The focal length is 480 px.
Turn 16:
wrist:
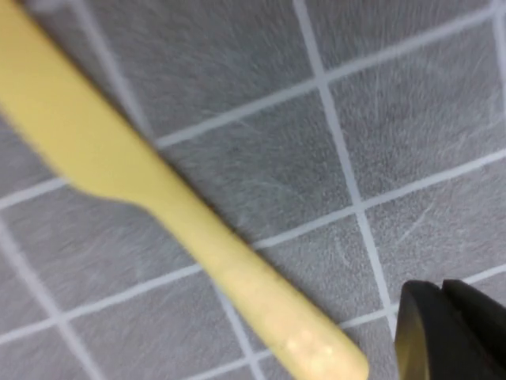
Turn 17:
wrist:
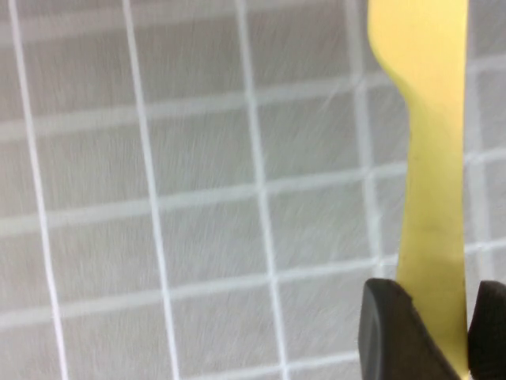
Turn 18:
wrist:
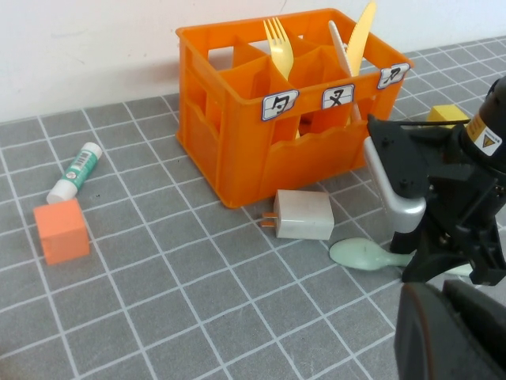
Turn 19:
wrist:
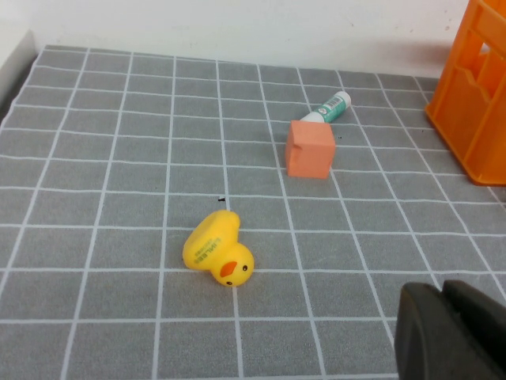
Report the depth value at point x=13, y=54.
~20.8 inches
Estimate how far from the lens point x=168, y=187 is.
~15.8 inches
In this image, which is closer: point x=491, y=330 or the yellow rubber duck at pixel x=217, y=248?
Point x=491, y=330
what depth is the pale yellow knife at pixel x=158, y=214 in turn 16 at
~6.1 inches
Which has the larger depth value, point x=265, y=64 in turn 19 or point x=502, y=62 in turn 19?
Point x=265, y=64 in turn 19
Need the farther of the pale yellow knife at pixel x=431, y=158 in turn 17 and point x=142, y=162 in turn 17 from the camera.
Point x=142, y=162 in turn 17
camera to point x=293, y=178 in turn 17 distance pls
~9.0 inches
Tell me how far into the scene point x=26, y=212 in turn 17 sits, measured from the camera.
~8.9 inches
